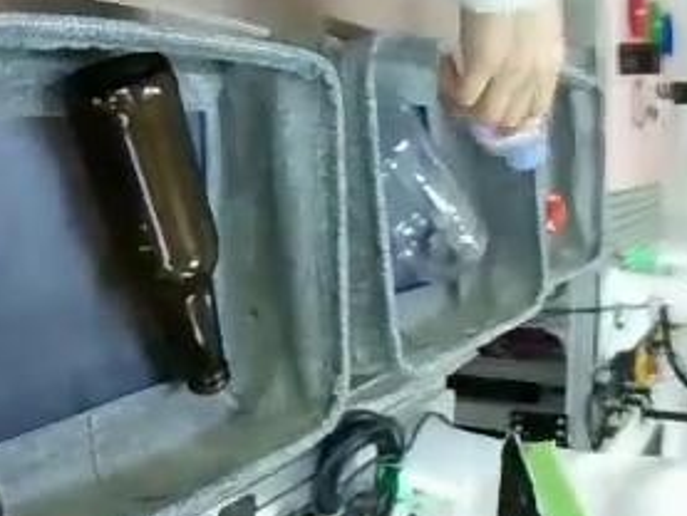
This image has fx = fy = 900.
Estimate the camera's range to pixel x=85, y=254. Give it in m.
0.447 m.
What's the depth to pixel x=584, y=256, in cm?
110.1 cm.
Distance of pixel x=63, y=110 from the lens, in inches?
16.7 in.
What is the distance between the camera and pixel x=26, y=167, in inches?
16.0 in.
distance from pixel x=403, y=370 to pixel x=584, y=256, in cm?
60.6 cm.
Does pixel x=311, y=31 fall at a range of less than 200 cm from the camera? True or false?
True.
